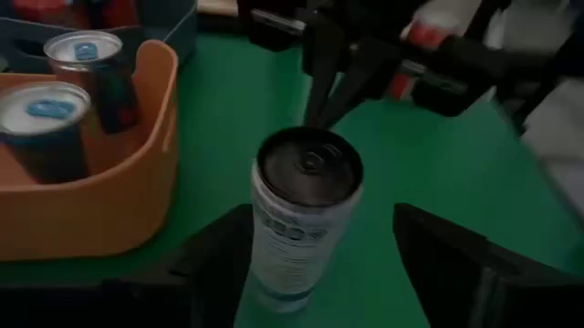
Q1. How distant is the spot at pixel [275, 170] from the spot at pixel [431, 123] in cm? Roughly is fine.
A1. 39 centimeters.

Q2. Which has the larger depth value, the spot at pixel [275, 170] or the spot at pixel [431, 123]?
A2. The spot at pixel [431, 123].

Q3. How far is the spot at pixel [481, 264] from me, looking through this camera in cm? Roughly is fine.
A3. 6 centimeters.

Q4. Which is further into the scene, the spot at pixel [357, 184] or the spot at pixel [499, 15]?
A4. The spot at pixel [499, 15].

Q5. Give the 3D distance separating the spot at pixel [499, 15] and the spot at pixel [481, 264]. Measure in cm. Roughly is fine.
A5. 64 centimeters.

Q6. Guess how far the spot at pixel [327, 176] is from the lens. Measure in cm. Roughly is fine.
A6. 14 centimeters.

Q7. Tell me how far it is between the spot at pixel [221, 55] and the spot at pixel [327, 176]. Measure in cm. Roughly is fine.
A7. 45 centimeters.

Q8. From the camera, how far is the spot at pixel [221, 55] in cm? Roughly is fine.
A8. 52 centimeters.

